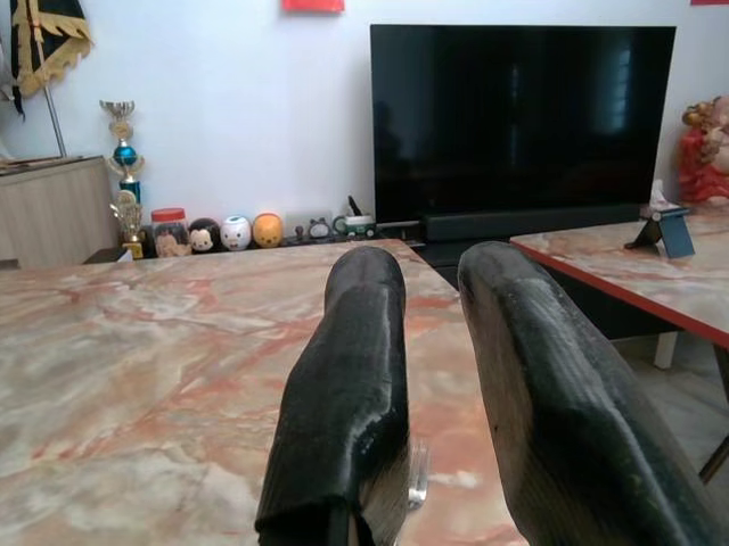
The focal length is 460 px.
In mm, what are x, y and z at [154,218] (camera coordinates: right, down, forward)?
(-627, -143, 1369)

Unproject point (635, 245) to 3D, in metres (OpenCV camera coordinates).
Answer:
(0.508, -0.039, 0.834)

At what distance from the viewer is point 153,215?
1365mm

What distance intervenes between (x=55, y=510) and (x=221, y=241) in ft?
4.172

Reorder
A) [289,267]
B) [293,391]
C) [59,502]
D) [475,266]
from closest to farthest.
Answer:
[293,391] < [475,266] < [59,502] < [289,267]

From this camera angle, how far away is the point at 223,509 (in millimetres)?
307

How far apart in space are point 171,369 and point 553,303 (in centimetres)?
49.2

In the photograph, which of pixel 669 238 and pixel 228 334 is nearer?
pixel 228 334

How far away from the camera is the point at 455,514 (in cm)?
29.4

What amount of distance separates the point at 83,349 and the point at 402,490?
0.585 meters

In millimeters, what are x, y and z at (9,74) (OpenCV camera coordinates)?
(-1024, -559, 1322)

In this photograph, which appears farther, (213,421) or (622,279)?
(622,279)

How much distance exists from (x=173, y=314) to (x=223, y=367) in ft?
0.624

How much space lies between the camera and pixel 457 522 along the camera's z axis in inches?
11.33

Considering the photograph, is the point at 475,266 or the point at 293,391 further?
the point at 475,266

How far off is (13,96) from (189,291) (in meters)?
1.129

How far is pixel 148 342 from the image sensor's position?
0.549m

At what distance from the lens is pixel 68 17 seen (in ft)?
4.365

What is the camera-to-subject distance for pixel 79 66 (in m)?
1.381

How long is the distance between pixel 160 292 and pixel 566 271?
68.4 centimetres

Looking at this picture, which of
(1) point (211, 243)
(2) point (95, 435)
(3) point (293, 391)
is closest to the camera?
(3) point (293, 391)

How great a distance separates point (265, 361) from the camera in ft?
1.626

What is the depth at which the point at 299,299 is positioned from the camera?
662 mm
